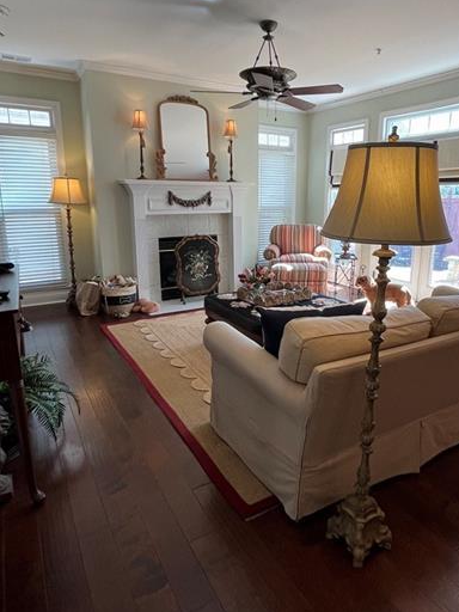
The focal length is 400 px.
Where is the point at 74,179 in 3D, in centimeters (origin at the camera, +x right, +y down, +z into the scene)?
(-183, -153, 487)

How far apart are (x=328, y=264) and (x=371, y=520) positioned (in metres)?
4.88

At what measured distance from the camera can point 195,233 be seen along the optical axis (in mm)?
5428

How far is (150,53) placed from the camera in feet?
13.4

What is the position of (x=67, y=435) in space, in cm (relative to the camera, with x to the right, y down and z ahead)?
(-98, 78, 259)

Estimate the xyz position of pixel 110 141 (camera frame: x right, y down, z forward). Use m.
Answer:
(-1.39, -1.96, 4.75)

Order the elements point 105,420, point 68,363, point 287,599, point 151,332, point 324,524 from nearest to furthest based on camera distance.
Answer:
point 287,599 → point 324,524 → point 105,420 → point 68,363 → point 151,332

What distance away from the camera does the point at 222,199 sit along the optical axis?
17.7 feet

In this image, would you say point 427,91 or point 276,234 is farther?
point 276,234

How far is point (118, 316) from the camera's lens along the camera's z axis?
15.7 ft

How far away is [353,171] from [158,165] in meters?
4.15

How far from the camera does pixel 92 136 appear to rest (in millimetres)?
4672

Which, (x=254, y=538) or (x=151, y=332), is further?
(x=151, y=332)

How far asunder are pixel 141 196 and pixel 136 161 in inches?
17.8

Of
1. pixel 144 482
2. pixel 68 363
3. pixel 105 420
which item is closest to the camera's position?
pixel 144 482

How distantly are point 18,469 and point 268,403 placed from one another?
1.44 meters

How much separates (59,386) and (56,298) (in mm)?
3244

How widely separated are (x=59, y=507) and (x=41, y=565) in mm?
318

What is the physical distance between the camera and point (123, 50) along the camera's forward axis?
13.3ft

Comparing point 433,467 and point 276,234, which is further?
point 276,234

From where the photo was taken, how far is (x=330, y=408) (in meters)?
1.60

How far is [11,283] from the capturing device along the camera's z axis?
2433 mm

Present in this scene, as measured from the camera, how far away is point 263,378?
5.96 feet
